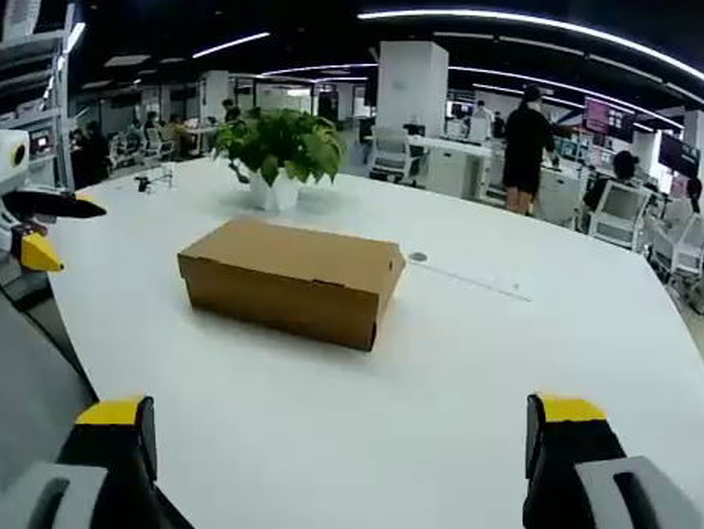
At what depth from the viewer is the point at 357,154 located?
4.888m

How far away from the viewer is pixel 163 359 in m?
0.352

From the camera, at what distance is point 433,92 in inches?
198.85

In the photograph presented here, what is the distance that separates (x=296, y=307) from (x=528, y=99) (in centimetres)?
290.5

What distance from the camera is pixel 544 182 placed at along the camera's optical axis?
2.543 m

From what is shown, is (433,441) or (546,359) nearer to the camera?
(433,441)

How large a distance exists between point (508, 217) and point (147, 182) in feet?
4.709

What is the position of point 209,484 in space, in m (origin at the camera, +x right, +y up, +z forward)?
(-0.125, -0.199, 0.218)

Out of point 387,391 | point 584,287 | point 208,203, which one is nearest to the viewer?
point 387,391

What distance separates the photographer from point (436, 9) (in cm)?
312.3

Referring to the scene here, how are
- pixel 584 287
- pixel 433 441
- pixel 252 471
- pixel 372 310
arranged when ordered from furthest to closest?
pixel 584 287 → pixel 372 310 → pixel 433 441 → pixel 252 471

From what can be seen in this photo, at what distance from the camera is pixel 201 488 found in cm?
21.2

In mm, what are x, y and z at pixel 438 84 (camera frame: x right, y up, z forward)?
(1612, 3290, 5095)

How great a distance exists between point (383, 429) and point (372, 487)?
0.069 metres

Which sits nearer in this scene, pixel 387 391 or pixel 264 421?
pixel 264 421

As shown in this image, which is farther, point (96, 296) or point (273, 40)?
point (273, 40)

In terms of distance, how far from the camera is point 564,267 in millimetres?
659

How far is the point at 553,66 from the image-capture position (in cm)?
437.5

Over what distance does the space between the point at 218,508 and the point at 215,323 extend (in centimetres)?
27.5

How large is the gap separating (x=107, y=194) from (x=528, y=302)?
1551 millimetres

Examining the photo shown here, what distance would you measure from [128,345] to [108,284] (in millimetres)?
213

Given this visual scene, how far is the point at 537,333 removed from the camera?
44.2cm

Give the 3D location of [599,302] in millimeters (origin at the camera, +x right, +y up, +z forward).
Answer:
(520, -82, 523)
